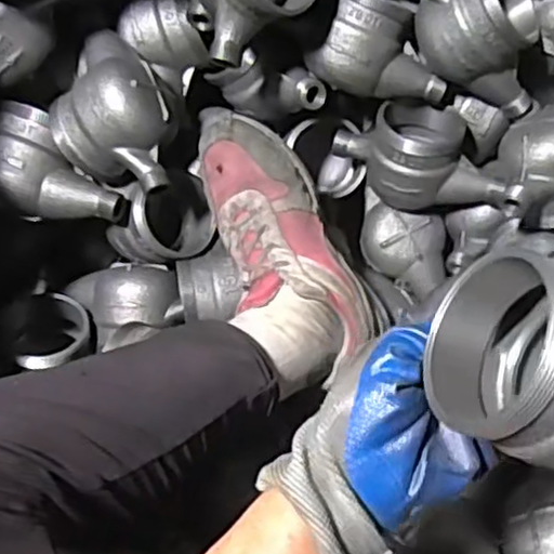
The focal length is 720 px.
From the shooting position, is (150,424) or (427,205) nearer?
(150,424)

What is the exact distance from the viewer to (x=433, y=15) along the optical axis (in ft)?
1.945

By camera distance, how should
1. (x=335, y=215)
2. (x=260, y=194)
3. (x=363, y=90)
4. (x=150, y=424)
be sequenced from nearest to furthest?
(x=150, y=424), (x=260, y=194), (x=363, y=90), (x=335, y=215)

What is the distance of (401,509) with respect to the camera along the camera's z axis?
326mm

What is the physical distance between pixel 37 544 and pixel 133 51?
0.417 m

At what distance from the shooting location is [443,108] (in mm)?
642

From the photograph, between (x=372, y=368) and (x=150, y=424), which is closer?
(x=372, y=368)

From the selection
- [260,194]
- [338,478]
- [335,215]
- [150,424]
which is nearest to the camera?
[338,478]

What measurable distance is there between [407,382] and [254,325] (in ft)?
0.707

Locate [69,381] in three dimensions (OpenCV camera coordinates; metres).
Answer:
(-0.110, 0.056, 0.394)

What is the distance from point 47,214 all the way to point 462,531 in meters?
0.424

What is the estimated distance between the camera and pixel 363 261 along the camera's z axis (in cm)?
70.6

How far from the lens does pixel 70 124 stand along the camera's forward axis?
59.3cm

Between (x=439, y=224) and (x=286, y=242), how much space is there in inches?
7.76

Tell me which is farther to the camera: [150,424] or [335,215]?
[335,215]

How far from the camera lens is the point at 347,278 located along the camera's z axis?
580 mm

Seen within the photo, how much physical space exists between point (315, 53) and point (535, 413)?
44.7cm

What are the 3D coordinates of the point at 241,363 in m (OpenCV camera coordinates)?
(-0.023, 0.057, 0.481)

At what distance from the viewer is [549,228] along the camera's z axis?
2.050 ft

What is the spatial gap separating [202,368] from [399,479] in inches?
6.90

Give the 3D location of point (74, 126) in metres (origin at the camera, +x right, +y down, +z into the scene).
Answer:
(-0.158, -0.117, 0.592)

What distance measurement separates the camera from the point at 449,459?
341 millimetres

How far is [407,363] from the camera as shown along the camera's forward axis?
0.331m
